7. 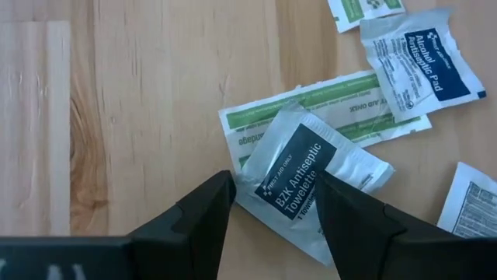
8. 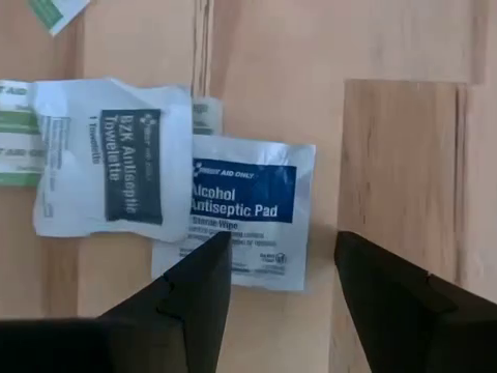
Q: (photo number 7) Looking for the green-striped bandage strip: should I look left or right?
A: Right.
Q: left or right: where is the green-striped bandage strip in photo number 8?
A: Left.
